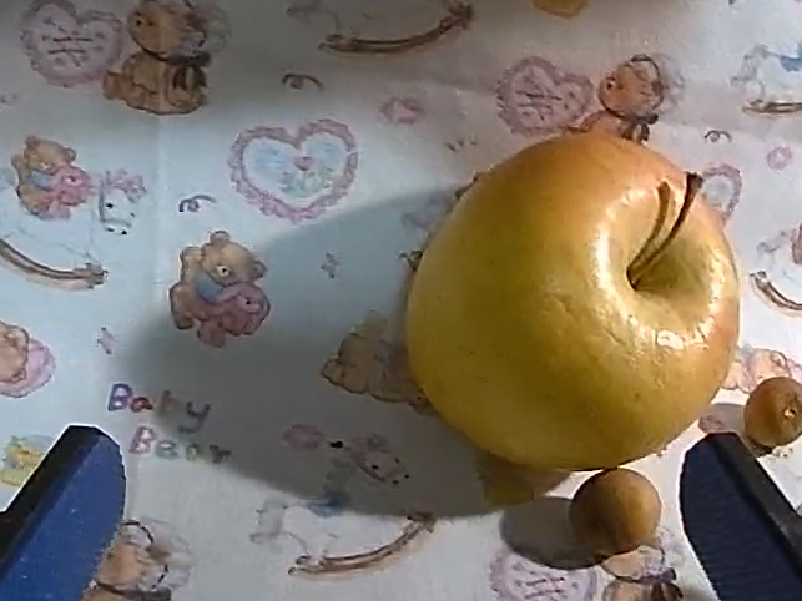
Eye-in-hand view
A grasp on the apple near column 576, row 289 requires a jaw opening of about 8.8 centimetres.
